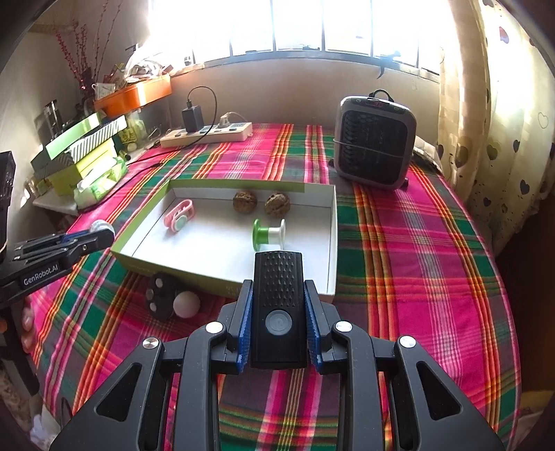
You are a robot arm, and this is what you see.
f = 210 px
1. Would you mind estimating how wide the round grey button is?
A: 1.3 centimetres
B: 2.4 centimetres
A: 1.3 centimetres
2. The white ball is how far from the camera?
A: 31.6 centimetres
B: 16.4 centimetres
C: 8.5 centimetres
B: 16.4 centimetres
3. How far back from the lens is the round grey button?
A: 5.2 centimetres
B: 9.6 centimetres
B: 9.6 centimetres
4. The white ball @ (186, 304) and the round grey button @ (279, 323): distance?
A: 48.0 centimetres
B: 22.4 centimetres
C: 10.5 centimetres
D: 102.8 centimetres
C: 10.5 centimetres
